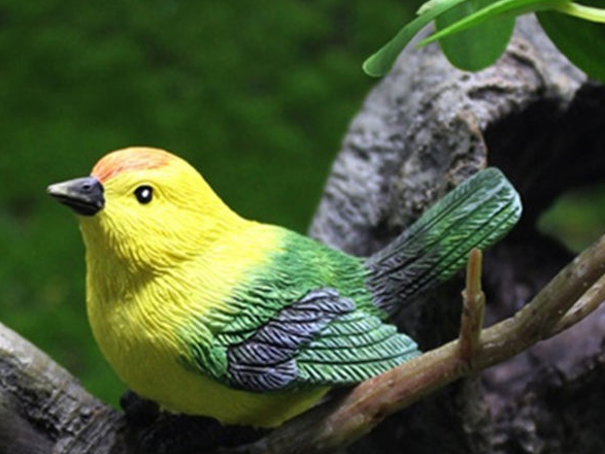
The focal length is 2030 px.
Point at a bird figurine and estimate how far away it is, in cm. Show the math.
Position in the image: (250, 288)
Edge pixels: (90, 288), (498, 238)
Size in pixels = sqrt((498 - 90)**2 + (288 - 238)**2) = 411 px
True size ~ 8.4 cm
Distance = focal length * true size / size in pixels = 2030 * 8.4 / 411 = 41.5 cm
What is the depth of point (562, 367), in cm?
50.0
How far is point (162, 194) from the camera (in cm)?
41.0
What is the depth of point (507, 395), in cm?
50.7
